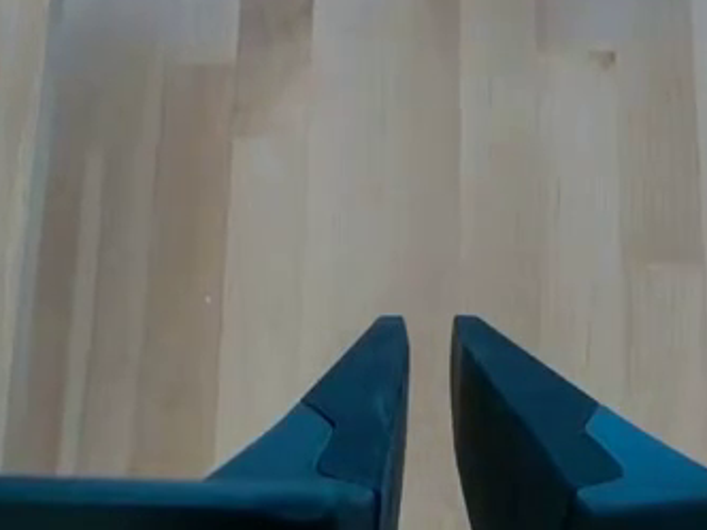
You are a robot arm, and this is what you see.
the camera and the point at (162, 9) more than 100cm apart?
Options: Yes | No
No
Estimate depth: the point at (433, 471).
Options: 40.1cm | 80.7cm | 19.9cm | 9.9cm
40.1cm
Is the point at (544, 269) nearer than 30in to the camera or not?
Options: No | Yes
Yes
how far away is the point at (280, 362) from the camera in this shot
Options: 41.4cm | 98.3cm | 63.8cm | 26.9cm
41.4cm
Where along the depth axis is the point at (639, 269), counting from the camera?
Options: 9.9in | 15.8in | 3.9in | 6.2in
15.8in
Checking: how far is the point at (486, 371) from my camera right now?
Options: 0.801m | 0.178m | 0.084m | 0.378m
0.084m
